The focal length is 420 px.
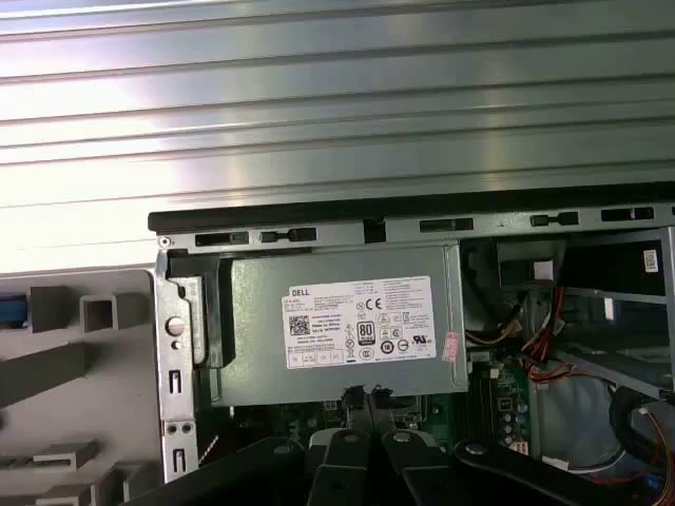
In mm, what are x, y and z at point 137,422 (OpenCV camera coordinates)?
(-176, 145, 365)

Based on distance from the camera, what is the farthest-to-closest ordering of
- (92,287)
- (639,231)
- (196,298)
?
(92,287) → (639,231) → (196,298)

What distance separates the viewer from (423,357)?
0.704ft

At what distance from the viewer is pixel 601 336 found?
355mm

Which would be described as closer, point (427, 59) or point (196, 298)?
point (196, 298)

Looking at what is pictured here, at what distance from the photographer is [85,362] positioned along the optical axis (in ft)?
1.200

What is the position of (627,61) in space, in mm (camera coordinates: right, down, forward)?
(264, -179, 376)

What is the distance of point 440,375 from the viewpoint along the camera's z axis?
0.704 feet

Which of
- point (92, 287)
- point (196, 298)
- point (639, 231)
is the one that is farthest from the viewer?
point (92, 287)

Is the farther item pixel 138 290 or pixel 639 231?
pixel 138 290

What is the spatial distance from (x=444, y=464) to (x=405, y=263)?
124 millimetres

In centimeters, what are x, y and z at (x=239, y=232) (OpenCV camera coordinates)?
(-4.8, -1.3, 20.7)

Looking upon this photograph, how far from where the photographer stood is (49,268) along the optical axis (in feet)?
1.226

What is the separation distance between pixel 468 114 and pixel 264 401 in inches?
11.90

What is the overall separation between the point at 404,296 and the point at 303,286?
0.052 meters

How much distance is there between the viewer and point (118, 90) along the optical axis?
0.377m

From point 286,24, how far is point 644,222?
0.327 metres

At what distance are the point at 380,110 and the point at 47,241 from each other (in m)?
0.323

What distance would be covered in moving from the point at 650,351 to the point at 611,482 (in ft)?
0.410

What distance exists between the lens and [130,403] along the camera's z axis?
36.6 centimetres

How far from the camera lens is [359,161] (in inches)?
14.73

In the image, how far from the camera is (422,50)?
376mm
